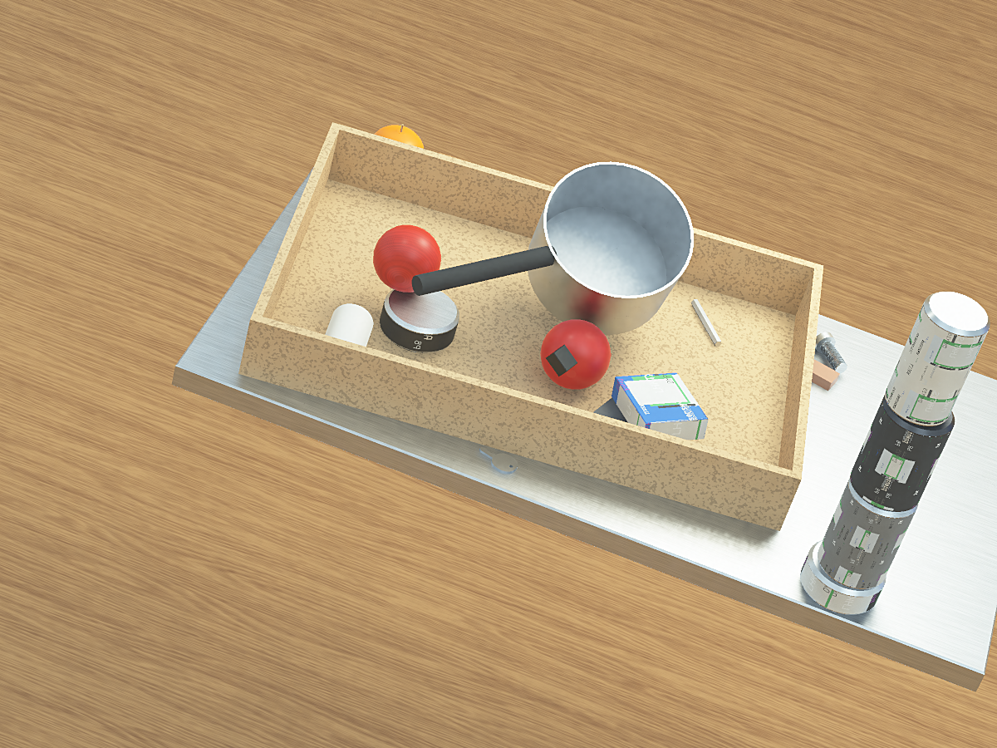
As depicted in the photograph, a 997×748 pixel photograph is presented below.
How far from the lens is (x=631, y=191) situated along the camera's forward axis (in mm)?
2762

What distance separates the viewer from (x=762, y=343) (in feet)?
9.380

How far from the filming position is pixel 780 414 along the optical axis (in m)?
2.764

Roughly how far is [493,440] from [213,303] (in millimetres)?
1250

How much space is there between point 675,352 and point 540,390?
196 millimetres

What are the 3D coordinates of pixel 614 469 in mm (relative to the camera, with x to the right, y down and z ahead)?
(123, 102, 2600)

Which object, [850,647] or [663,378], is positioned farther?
[850,647]

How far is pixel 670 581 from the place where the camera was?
138.62 inches

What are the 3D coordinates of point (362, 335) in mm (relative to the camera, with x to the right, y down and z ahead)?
(-146, -41, 2636)

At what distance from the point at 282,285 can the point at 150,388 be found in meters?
0.928

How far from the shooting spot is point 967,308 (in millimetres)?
2336

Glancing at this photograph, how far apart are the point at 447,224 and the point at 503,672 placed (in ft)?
2.335

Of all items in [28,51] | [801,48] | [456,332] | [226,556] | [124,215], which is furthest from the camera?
[801,48]

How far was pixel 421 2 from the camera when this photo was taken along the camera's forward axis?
458.8 cm

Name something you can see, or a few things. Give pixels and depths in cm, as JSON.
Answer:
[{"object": "bolt", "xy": [830, 351], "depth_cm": 285.4}]

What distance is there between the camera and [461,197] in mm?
2895

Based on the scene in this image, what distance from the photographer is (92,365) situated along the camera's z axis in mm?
3590

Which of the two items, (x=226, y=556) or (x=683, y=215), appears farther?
(x=226, y=556)
